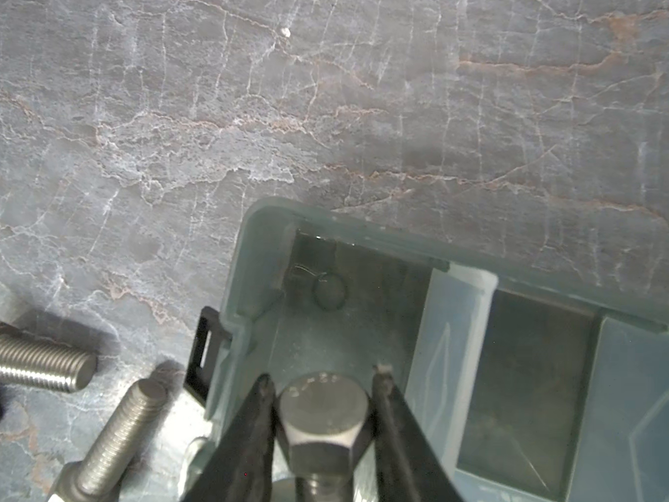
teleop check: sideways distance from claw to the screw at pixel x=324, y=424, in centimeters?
right by 0.1 centimeters
